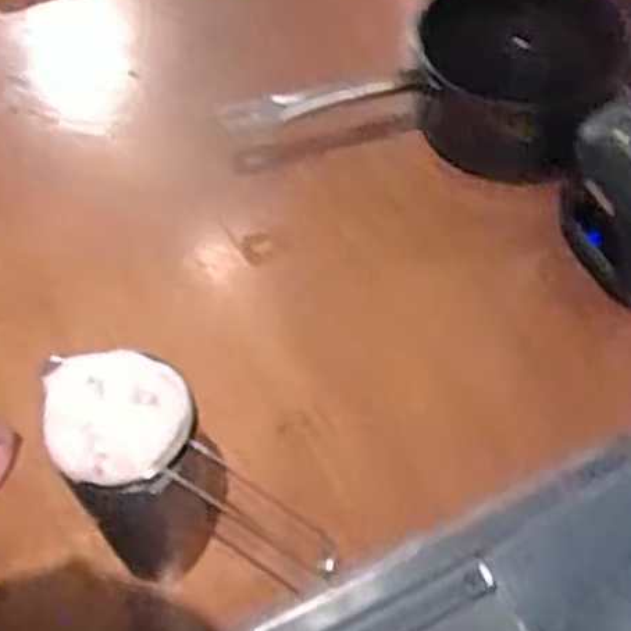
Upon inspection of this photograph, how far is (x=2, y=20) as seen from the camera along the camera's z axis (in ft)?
3.577

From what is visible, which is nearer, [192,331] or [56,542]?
[56,542]

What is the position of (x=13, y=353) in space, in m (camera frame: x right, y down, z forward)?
(-0.236, 0.031, 0.831)

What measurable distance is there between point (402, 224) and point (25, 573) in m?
0.412

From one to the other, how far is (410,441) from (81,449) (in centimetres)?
28.5

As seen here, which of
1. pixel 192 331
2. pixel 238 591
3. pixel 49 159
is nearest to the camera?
pixel 238 591

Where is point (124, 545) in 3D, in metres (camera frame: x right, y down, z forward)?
(-0.130, 0.158, 0.718)

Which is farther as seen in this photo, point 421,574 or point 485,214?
point 485,214

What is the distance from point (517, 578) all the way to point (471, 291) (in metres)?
0.258

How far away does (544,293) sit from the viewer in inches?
33.96

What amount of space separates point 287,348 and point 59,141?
1.042 feet

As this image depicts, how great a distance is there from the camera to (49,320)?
85.2 cm

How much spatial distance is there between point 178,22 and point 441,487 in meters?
0.589

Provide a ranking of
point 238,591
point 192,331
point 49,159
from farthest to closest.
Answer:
point 49,159, point 192,331, point 238,591

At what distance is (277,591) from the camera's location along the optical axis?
708 mm

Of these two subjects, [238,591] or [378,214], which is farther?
[378,214]

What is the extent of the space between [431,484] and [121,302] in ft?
0.978

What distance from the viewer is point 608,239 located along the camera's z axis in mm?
860

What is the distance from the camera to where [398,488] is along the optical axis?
760mm

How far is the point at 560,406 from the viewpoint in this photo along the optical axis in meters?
0.795

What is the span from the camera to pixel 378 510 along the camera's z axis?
0.748m

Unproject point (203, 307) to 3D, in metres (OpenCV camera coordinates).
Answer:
(-0.092, -0.006, 0.871)

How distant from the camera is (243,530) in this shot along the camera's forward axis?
2.376ft
